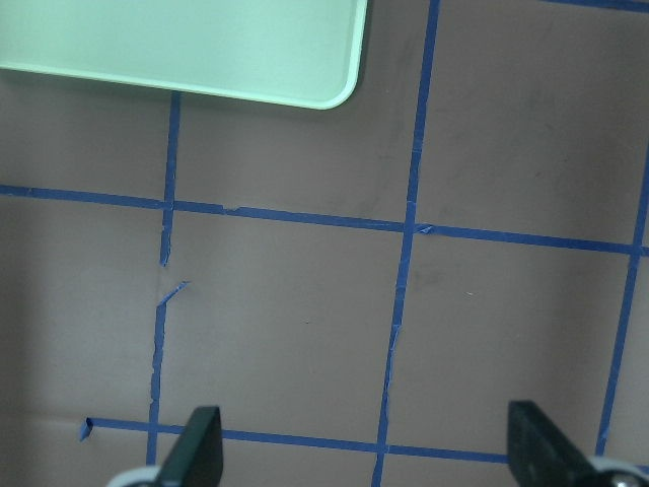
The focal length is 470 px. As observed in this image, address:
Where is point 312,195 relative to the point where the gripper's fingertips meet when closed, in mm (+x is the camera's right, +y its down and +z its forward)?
(-25, -108, 312)

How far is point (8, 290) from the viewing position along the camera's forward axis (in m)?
0.48

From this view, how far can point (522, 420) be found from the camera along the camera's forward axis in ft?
0.44

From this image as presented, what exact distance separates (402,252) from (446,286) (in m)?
0.06

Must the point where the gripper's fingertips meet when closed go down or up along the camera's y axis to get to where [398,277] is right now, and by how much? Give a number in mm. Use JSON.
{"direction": "up", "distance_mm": 25}

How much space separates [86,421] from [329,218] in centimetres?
33.2

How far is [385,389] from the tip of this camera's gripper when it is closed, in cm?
35.1

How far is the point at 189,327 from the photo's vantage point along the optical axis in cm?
48.6

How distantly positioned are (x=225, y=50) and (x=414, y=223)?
25.2cm

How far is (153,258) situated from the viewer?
0.48 m

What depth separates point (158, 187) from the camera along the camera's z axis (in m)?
0.47

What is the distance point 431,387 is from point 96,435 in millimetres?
358

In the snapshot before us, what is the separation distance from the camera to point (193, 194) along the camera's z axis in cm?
47.2

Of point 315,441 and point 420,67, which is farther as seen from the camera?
point 315,441

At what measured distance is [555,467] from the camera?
4.52 inches

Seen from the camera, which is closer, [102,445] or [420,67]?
[420,67]

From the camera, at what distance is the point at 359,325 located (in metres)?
0.49

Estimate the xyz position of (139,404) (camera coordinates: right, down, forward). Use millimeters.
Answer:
(-196, 167, 494)

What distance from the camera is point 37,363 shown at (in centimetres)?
48.8

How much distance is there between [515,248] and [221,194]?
0.30 meters

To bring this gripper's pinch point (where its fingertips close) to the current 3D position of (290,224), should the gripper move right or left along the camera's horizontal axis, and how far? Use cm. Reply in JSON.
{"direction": "left", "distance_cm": 4.8}

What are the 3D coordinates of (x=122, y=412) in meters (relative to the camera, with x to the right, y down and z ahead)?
(-0.214, 0.176, 0.495)

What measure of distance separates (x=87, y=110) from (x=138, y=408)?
0.31 metres

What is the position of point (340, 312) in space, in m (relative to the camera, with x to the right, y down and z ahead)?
(0.015, 0.070, 0.486)
